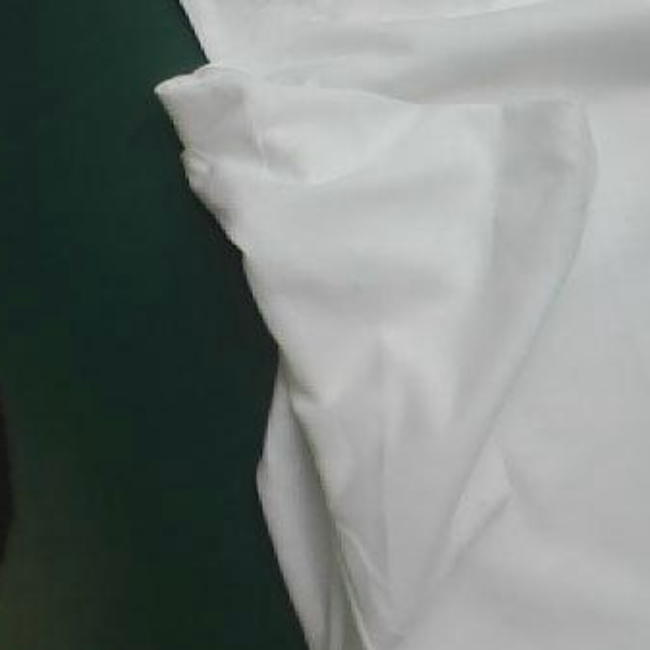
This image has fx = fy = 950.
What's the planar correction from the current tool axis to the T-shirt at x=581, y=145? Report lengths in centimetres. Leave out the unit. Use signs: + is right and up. (8, -3)
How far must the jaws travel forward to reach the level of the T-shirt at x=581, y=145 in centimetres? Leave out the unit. 21
